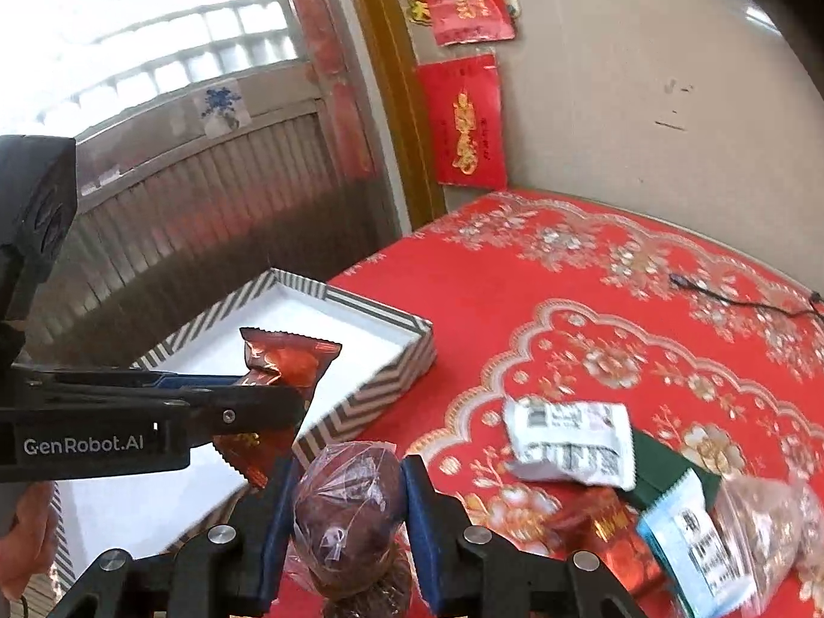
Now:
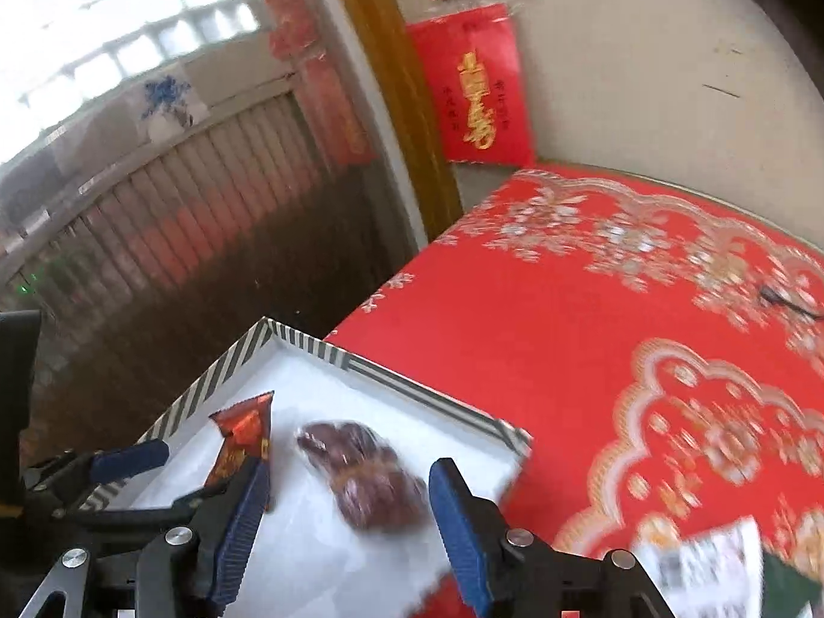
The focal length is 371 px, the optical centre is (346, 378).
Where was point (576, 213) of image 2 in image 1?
[524, 222]
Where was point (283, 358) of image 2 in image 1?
[283, 301]
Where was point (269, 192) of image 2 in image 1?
[289, 191]
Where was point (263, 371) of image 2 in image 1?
[266, 309]
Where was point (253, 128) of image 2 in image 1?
[283, 138]
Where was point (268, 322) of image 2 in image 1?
[275, 272]
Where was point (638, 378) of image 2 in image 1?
[535, 319]
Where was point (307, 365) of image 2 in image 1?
[299, 304]
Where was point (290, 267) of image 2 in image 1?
[297, 251]
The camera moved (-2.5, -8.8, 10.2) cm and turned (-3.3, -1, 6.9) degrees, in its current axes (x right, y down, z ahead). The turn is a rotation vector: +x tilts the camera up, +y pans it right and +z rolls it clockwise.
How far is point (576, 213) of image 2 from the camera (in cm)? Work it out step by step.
Match in image 1: (524, 222)
Lens distortion: too large to triangulate
Depth by eye ≈ 31.2 cm
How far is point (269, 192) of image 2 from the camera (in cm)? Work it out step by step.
Match in image 1: (289, 191)
Lens distortion: too large to triangulate
Depth by eye ≈ 43.2 cm
